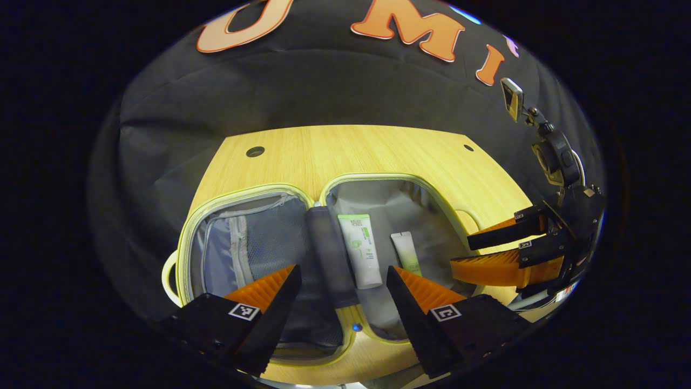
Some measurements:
Which is nearer to us in this shot, pixel (276,141) or pixel (264,93)? Tell me briefly. Out of pixel (276,141) and pixel (264,93), closest to the camera is pixel (264,93).
Which of these two is further from the camera: pixel (374,94), pixel (241,307)? Tell me briefly. Depth comparison of pixel (374,94) and pixel (241,307): the farther is pixel (374,94).
If you measured straight from pixel (374,94) to pixel (264,93) with a ruler, what would you get? Round it. Tell me briefly. The distance separating pixel (374,94) and pixel (264,93) is roughly 34 cm.
Distance of pixel (296,110) from the lens? Round it. Tell me briefly. Pixel (296,110) is at a depth of 46 cm.
In this picture, how far from the camera is pixel (458,104)? Round it. Tell me briefly. The camera is separated from pixel (458,104) by 50 cm.
Give the depth of pixel (345,221) relative to the camera. Round it. Tell me briefly. From the viewpoint of this photo, pixel (345,221) is 26 cm away.
